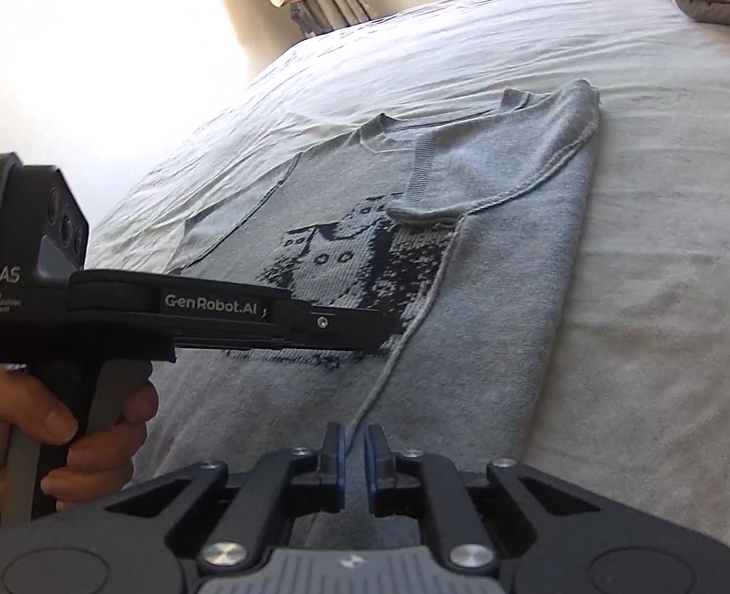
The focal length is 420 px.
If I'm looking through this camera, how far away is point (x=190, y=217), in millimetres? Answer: around 574 millimetres
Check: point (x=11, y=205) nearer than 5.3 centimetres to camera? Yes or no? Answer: no
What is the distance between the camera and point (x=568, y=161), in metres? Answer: around 0.267 metres
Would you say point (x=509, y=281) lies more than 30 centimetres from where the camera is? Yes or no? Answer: no
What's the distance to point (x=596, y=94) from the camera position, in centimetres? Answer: around 30.3 centimetres
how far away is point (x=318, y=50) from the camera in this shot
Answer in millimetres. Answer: around 1314 millimetres
